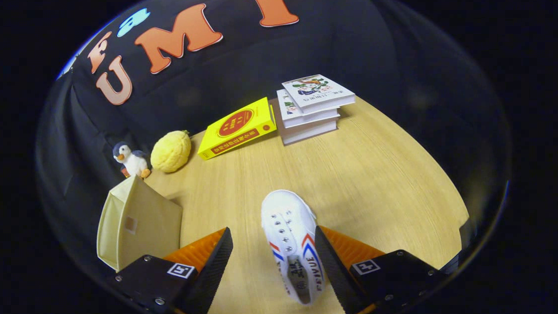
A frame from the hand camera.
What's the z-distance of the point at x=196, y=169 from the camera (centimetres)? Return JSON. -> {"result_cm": 48.9}
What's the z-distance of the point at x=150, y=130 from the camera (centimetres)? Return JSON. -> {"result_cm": 70.3}
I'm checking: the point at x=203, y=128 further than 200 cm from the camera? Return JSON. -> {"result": false}
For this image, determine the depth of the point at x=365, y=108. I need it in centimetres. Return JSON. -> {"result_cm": 44.9}
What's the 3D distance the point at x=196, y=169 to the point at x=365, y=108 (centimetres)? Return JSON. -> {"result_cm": 59.2}
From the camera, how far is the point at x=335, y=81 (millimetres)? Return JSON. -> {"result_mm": 642}
